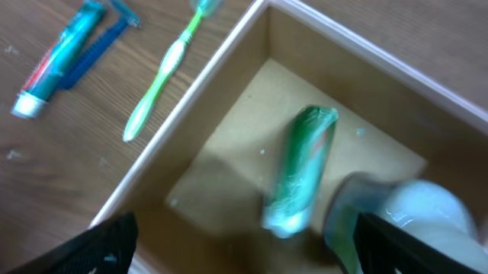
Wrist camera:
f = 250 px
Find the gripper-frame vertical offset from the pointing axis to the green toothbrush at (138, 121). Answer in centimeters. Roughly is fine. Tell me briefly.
Go 2 cm down.

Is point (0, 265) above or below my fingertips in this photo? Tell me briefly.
In the photo, point (0, 265) is below the fingertips.

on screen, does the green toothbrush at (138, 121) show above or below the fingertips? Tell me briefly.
The green toothbrush at (138, 121) appears above the fingertips in the frame.

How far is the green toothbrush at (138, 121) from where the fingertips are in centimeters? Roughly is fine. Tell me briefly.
20 cm, roughly.

